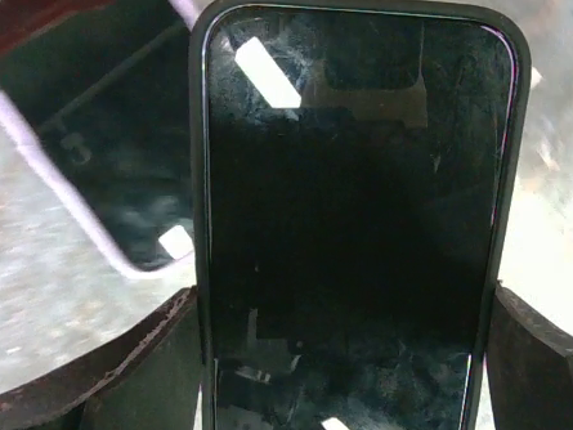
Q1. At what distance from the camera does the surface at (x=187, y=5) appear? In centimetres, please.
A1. 20.3 cm

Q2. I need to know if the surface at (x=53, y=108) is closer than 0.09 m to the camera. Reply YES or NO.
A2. NO

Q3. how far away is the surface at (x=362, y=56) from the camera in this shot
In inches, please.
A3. 4.9 in

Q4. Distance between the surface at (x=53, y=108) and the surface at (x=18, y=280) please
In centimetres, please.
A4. 7.0 cm

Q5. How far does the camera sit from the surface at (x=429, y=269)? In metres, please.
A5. 0.134 m

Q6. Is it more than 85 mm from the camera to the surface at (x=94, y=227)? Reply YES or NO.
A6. YES

